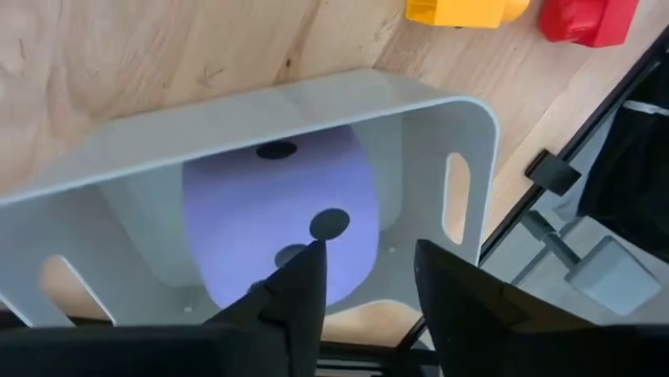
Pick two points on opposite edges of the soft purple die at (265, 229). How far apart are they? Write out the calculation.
True span ≈ 7.9 cm
Opposite edges: (189, 246), (377, 206)
Apparent span = √((377 - 189)² + (246 - 206)²) = 192 px
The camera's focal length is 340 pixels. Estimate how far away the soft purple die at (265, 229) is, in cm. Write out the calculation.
Depth = focal length × true span / apparent span = 340 × 7.9 / 192 = 14.0 cm
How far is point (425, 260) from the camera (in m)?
0.093
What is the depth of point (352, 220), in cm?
14.1
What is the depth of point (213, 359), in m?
0.036
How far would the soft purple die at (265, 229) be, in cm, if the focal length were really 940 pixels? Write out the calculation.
Depth = focal length × true span / apparent span = 940 × 7.9 / 192 = 38.7 cm
